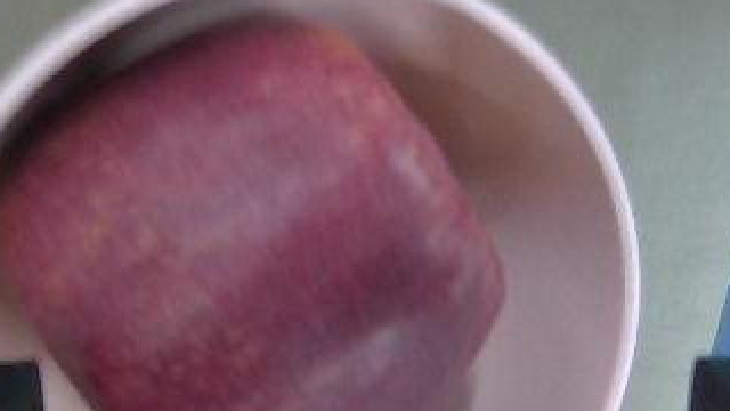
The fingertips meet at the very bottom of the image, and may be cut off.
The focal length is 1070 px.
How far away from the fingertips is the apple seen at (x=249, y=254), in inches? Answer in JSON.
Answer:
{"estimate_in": 1.1}
